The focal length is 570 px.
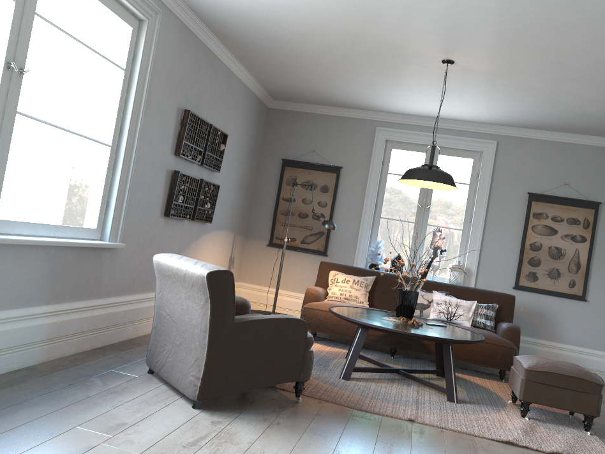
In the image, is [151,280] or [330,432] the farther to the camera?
[151,280]

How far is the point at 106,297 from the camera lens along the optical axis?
13.8 feet

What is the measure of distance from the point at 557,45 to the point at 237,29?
8.47 ft

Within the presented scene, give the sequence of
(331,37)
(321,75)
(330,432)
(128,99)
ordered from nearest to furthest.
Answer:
1. (330,432)
2. (128,99)
3. (331,37)
4. (321,75)

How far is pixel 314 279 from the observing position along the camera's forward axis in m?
7.10

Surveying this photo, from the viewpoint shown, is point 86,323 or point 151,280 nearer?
point 86,323

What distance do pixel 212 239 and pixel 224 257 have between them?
0.52 metres

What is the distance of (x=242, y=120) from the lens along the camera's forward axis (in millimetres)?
6462

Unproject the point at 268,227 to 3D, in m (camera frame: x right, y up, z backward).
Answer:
(-0.44, -0.01, -7.26)

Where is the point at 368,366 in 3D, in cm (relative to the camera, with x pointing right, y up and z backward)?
(59, -124, -505)

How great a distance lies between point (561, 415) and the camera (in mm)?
4463

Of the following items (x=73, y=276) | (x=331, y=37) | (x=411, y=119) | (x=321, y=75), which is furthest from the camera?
(x=411, y=119)

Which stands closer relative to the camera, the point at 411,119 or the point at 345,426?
the point at 345,426

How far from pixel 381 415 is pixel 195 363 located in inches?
50.7

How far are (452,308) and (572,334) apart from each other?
1.68m

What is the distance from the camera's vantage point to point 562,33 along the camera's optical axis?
3933mm

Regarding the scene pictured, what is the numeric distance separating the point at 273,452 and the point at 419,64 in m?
3.61

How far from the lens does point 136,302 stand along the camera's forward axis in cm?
464

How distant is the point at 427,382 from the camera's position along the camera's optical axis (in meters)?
4.50

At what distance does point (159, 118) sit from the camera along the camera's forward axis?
4.57 m

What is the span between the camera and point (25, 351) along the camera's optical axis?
132 inches

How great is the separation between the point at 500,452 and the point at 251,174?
4.61 meters

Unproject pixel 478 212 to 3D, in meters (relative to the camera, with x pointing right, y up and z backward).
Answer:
(2.09, 0.17, -6.73)
